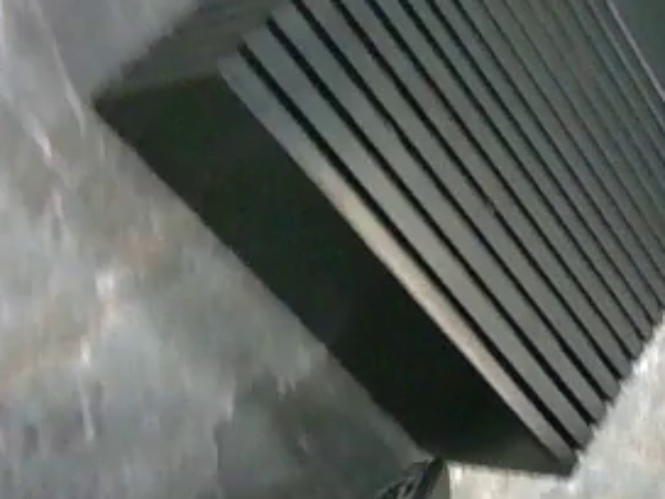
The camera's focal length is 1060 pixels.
Depth of pixel [453, 106] from the viewer (millimeters)? A rough figure will do.
123 millimetres
If you measured from the camera, would pixel [375, 84] or pixel [328, 414] be closer?
pixel [375, 84]
whats closer to the camera pixel [646, 402] or pixel [587, 143]
pixel [587, 143]
Could you estimate how far pixel [519, 101] is from the camera (millimeters)? A rough figure will do.
129 millimetres
Is pixel [480, 135] less than 300 millimetres away from where the picture was taken? True or false?
true
